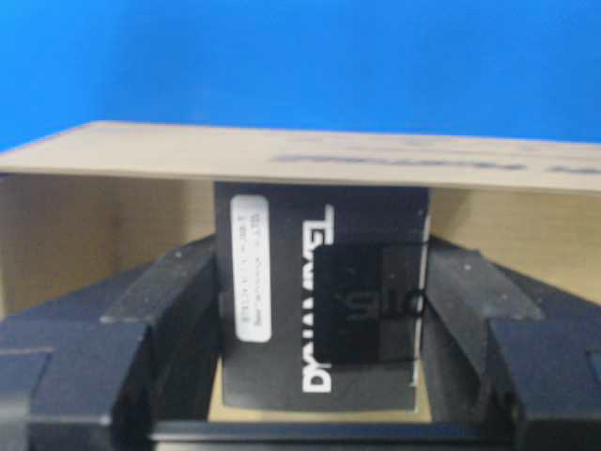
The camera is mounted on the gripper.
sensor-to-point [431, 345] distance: 13.5 centimeters
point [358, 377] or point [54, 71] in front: Point [358, 377]
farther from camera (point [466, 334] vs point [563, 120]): Point [563, 120]
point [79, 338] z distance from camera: 8.9 centimeters
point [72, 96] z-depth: 18.2 centimeters
